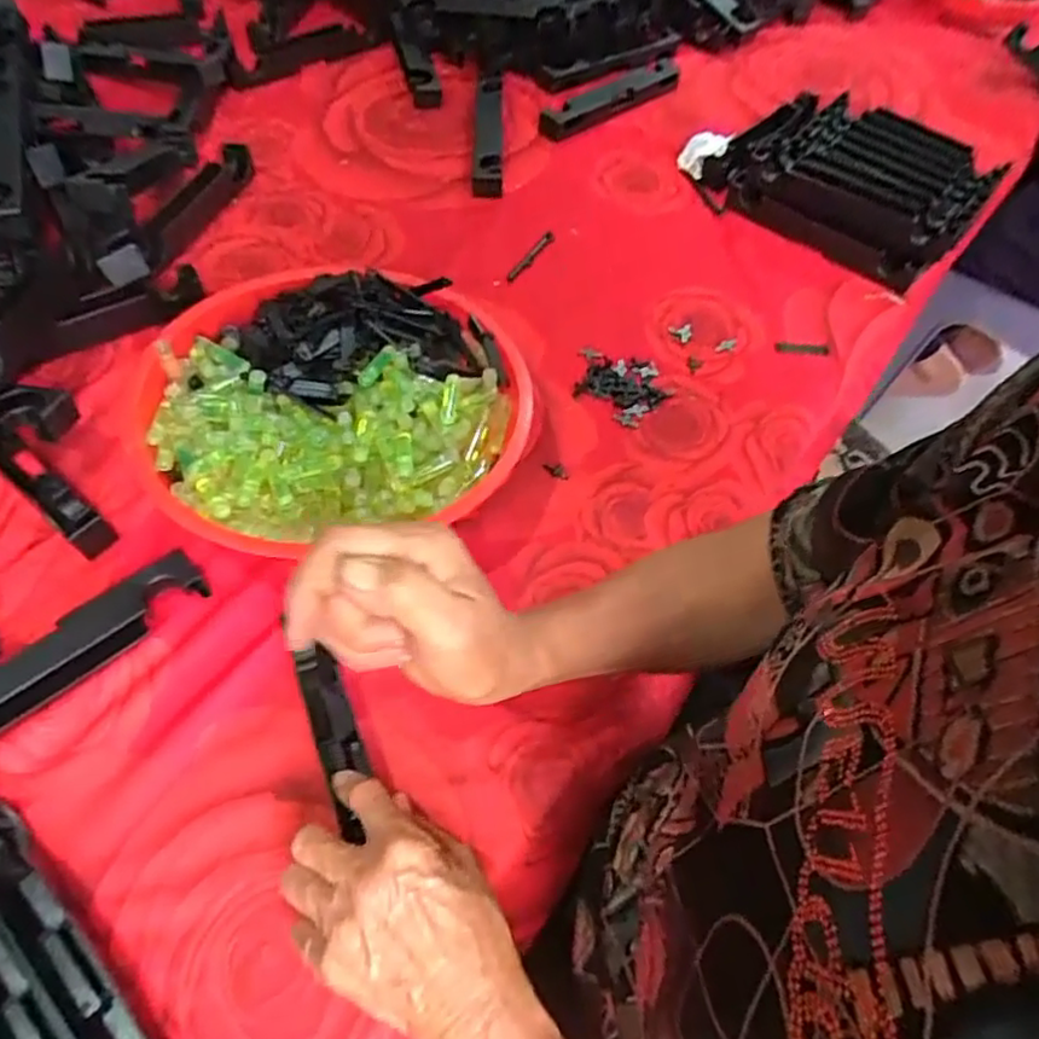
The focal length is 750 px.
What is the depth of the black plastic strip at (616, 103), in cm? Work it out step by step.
Edges: (539, 130), (678, 67)
Actual size ~ 16.8 cm
Size in the image = sqrt((678 - 539)**2 + (130 - 67)**2) = 153 px
Distance = focal length * actual size / size in the image = 750 * 16.8 / 153 = 82.4 cm
